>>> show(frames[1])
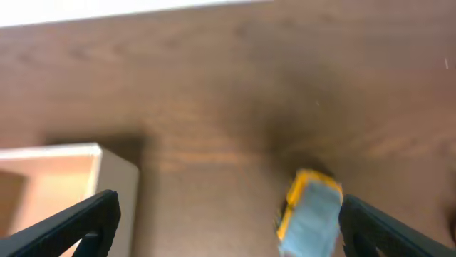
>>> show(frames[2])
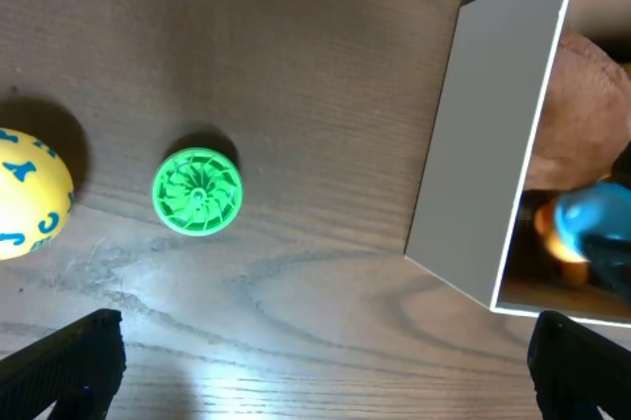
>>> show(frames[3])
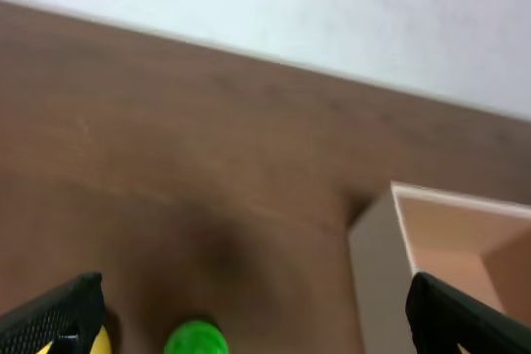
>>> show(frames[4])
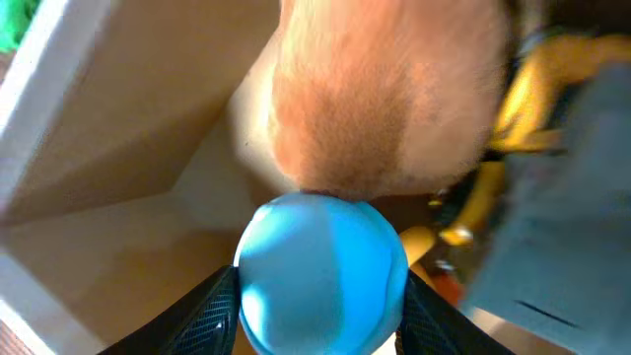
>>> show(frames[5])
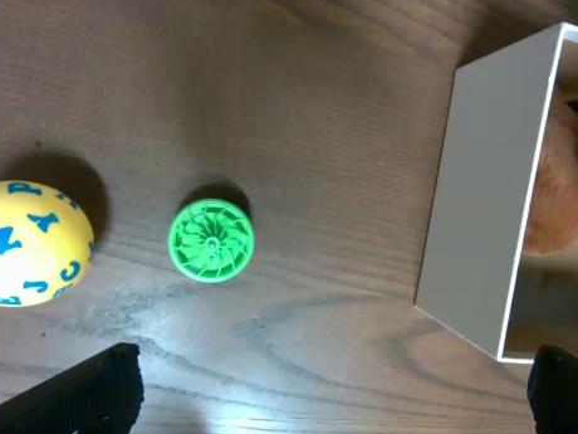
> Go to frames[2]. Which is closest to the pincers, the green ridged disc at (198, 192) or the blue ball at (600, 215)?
The green ridged disc.
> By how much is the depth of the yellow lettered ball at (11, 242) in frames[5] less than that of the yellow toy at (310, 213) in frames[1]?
2 inches.
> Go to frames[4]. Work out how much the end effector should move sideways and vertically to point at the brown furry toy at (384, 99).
1 inch to the right; 2 inches up.
